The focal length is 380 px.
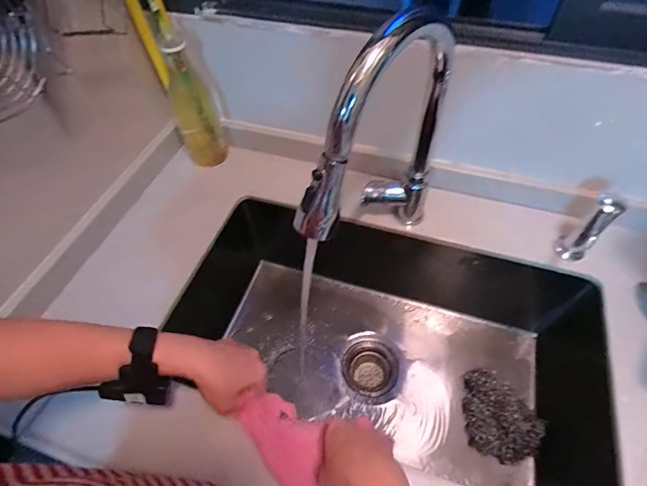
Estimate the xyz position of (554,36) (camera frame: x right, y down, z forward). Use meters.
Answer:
(0.323, -0.289, 0.532)

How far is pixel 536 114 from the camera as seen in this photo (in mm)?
623

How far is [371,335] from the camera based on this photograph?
0.776m

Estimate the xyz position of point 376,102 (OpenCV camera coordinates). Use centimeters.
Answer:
(7.5, -20.0, 54.3)

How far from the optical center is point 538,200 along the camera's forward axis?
65.6 cm

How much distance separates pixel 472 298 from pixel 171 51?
81.8cm

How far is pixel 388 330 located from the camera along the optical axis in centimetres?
77.9

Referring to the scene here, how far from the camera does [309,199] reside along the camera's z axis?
1.301 ft

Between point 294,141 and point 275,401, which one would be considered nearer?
point 275,401

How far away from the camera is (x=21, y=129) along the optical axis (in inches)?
17.75

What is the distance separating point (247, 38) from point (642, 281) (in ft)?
2.345

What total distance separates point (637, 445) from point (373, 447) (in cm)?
35.2

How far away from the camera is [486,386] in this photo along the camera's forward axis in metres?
0.675

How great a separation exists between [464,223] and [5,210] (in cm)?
74.3

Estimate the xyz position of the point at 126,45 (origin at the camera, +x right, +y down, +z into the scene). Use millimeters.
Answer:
(-285, -286, 551)

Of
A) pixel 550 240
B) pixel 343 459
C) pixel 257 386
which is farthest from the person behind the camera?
pixel 550 240

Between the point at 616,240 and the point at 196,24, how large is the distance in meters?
0.749

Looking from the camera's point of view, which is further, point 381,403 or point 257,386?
point 381,403

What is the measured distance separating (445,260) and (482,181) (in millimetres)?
313

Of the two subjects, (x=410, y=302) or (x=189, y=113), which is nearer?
(x=189, y=113)

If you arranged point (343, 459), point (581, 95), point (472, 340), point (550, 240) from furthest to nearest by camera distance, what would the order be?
point (472, 340) > point (550, 240) > point (581, 95) > point (343, 459)

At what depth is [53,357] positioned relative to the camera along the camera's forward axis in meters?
0.343

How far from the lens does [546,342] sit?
0.715 meters
